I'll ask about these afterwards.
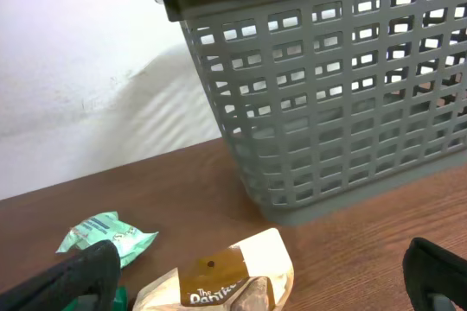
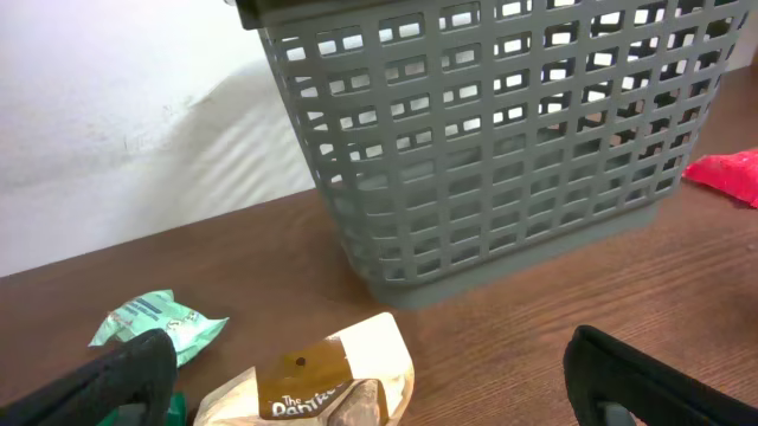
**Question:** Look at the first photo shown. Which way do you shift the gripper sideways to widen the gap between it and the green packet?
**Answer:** right

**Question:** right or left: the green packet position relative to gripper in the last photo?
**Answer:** left

